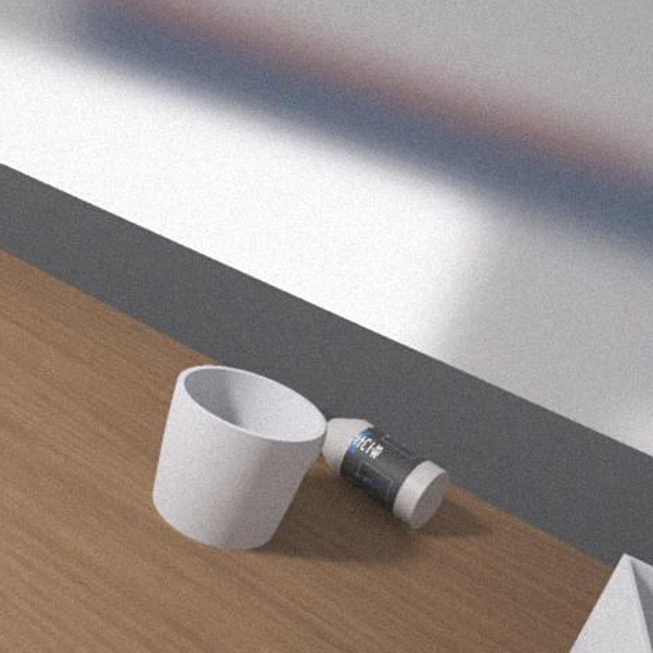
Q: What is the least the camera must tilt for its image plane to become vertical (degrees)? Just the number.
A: 14
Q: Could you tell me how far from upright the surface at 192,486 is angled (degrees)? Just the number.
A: 6
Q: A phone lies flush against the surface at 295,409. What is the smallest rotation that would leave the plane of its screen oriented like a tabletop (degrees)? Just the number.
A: 88
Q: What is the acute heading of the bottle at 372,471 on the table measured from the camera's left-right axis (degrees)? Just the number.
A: 37
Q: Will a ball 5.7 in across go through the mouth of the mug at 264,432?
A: Nope.
